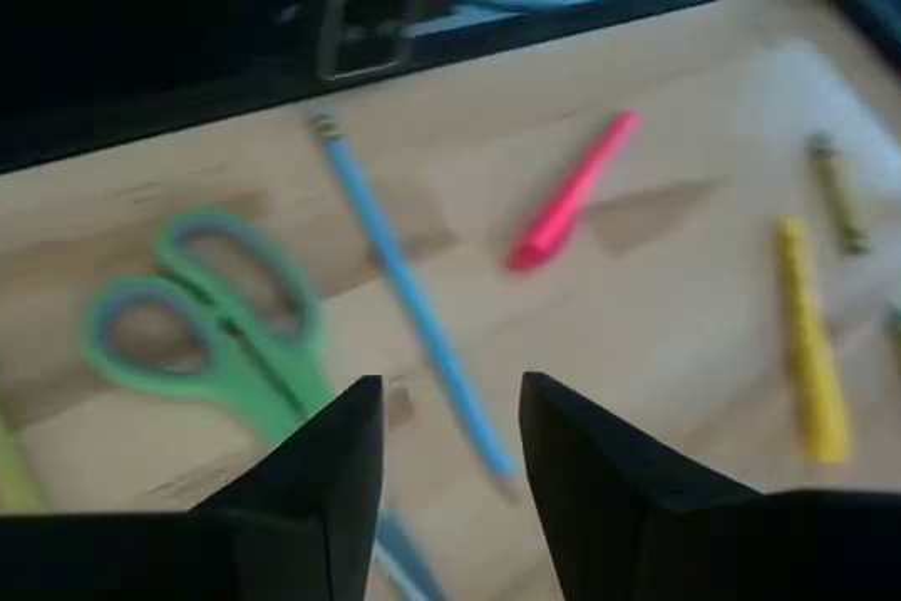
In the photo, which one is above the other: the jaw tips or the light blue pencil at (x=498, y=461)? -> the jaw tips
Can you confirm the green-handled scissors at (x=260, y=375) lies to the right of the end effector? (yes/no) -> no
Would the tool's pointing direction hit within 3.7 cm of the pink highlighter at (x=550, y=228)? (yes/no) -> no
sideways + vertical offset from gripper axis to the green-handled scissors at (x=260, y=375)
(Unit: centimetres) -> 6.0 cm to the left; 3.7 cm down
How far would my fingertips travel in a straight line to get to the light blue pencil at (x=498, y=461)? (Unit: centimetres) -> approximately 11.3 cm
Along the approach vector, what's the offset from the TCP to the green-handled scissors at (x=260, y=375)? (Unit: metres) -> approximately 0.079 m
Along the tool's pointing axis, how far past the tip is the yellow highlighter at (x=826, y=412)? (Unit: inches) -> approximately 5.0 in
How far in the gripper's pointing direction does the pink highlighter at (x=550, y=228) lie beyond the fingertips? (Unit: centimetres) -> approximately 15.1 cm
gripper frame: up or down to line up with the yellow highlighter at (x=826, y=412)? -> down
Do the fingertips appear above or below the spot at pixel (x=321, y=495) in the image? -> above
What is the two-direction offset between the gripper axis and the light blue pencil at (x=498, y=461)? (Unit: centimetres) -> 2.8 cm to the right; 7.4 cm down
